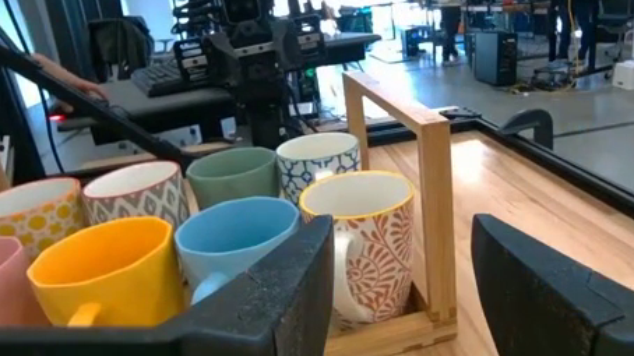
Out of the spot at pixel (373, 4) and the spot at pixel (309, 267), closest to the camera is the spot at pixel (309, 267).
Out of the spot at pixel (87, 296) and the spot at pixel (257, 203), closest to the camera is the spot at pixel (87, 296).
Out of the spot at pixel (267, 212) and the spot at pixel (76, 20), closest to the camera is the spot at pixel (267, 212).
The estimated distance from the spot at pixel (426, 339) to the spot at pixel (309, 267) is 28.0 cm.
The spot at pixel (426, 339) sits 32.6 cm from the camera.
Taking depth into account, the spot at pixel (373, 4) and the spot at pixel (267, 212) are 509.4 cm apart.
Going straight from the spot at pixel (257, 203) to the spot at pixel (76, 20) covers 424.7 cm.
